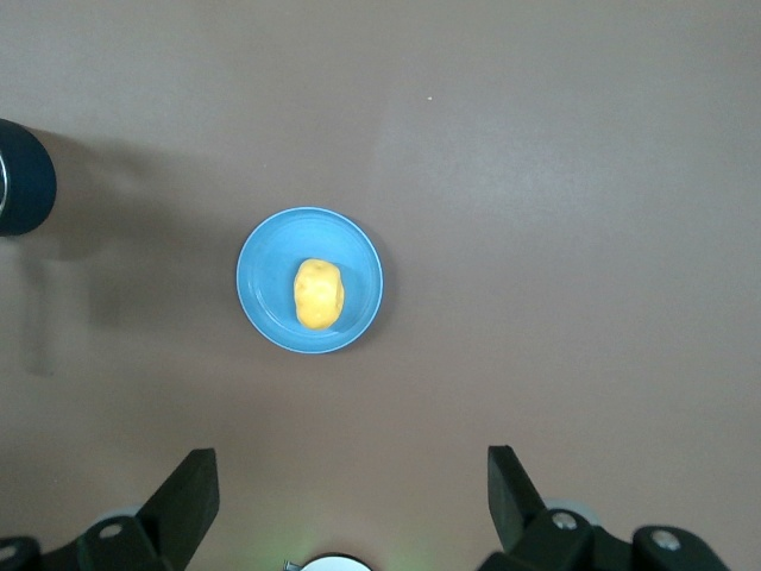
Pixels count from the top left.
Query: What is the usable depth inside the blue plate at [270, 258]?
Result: about 1.4 cm
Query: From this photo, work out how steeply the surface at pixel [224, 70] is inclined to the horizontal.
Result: about 0°
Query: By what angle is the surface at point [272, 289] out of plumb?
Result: about 84°
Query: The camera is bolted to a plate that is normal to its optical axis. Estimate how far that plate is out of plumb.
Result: about 79°
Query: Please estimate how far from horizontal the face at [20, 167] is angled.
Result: about 85°
